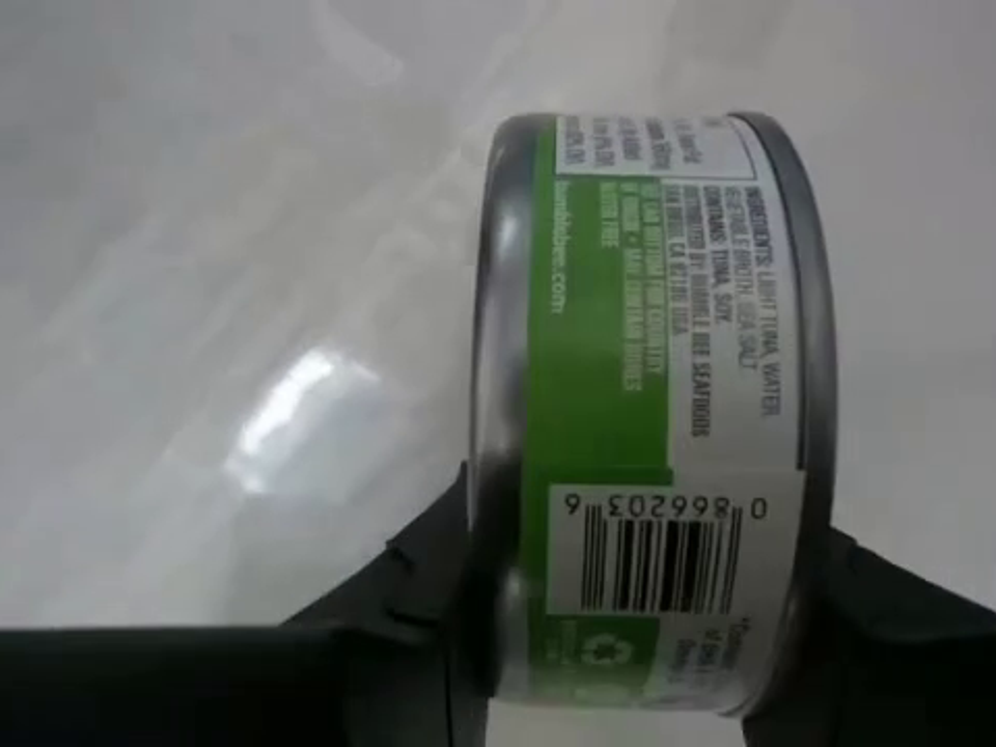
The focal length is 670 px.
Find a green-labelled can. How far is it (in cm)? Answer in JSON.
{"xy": [652, 395], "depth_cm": 6.6}
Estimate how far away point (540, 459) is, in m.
0.066
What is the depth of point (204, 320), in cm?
14.5
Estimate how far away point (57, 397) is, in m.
0.140
